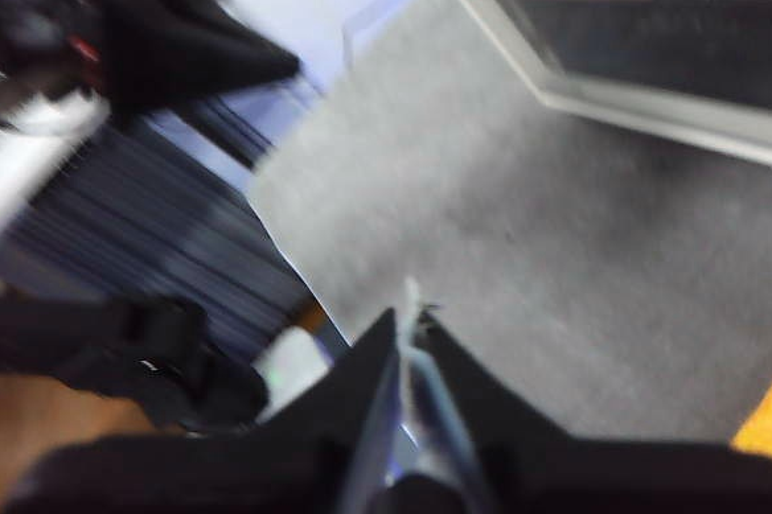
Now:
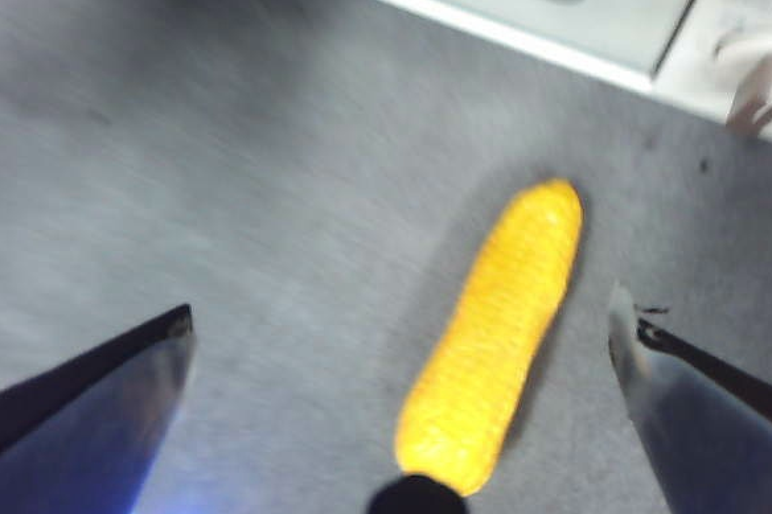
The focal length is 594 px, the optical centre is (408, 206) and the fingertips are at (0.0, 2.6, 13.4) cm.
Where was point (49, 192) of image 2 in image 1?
[469, 283]
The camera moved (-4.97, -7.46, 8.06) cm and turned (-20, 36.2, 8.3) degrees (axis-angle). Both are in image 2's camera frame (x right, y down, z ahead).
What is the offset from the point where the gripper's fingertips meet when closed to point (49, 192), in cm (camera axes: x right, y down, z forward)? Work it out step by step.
In image 1: (469, 283)
Lens distortion: small
Without the rotation = (469, 283) rotated by (20, -36.2, -8.3) degrees = (50, 82)
Parallax in y = 82 - 192 = -110 px
Pixels from centre = 82 - 206 = -124 px
Depth = (focal length * move down - pixels from centre * move ahead) / parallax = (594 * (-7.46) - (-124) * 8.06) / (-110) = (-4431.24 - (-999.44)) / (-110) = -3431.8 / (-110) = 31.2 cm
Right of the camera ~ -18.7 cm
Down from the camera ~ -0.8 cm
Offset = (right, down, depth) - fingertips = (-18.7, -0.8, 31.2) - (0.0, 2.6, 13.4) = (-18.7, -3.4, 17.8) cm
Between the fingers? no
